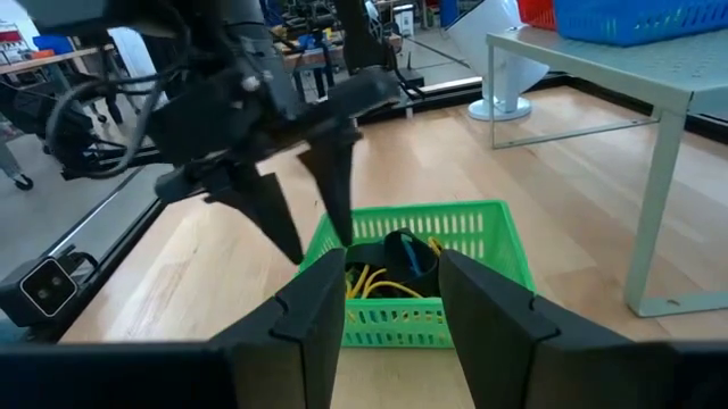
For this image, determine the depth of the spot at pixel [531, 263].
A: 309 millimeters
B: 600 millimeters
A
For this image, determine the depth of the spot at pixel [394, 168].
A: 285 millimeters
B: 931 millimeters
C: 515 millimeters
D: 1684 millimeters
C
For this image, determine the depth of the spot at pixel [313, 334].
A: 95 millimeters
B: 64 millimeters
B
